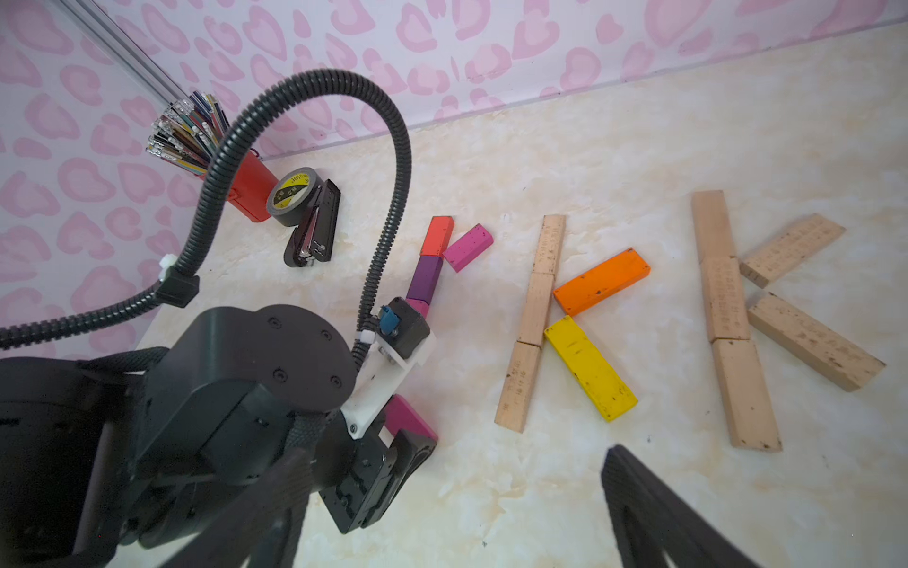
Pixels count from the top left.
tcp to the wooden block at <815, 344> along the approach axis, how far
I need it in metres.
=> 0.135 m
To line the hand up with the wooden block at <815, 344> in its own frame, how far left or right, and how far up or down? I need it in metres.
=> 0.274 m to the right, 0.056 m down
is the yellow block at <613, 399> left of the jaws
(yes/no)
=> No
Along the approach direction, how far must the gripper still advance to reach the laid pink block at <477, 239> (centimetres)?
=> 31.7 cm
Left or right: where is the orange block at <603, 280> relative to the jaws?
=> Right
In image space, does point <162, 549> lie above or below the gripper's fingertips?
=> Below
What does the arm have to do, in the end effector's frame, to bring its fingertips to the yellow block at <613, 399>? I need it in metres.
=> 0.136 m to the right, 0.113 m down, 0.139 m forward
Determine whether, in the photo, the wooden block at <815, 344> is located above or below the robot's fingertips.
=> Above
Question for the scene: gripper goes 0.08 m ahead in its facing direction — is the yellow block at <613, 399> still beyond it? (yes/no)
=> Yes
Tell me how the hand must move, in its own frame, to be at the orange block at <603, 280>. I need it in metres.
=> 0.152 m to the right, 0.051 m down, 0.226 m forward
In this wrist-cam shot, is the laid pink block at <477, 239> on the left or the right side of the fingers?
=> Right
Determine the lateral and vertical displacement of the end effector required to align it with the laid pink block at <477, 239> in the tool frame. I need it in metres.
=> 0.031 m to the right, 0.043 m down
